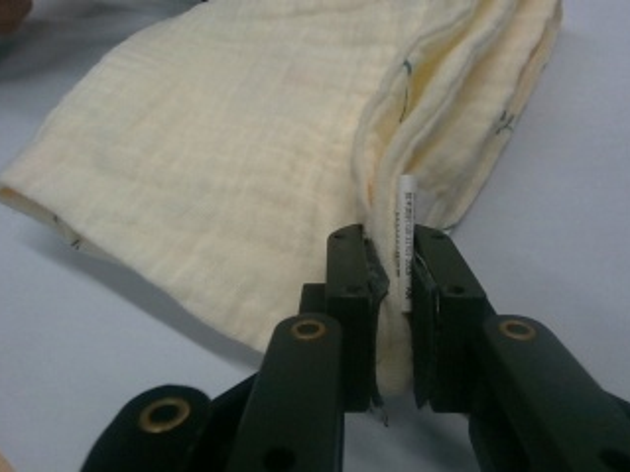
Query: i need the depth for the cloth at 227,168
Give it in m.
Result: I'd say 0.163 meters.
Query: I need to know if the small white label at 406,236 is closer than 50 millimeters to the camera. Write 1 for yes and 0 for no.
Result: 0
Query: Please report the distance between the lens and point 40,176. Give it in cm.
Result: I'd estimate 18.0 centimeters.
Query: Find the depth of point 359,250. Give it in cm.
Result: Estimated at 9.3 centimeters.
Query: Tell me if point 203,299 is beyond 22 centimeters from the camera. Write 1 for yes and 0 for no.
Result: 0
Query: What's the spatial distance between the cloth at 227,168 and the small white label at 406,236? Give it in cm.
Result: The distance is about 9.1 centimeters.
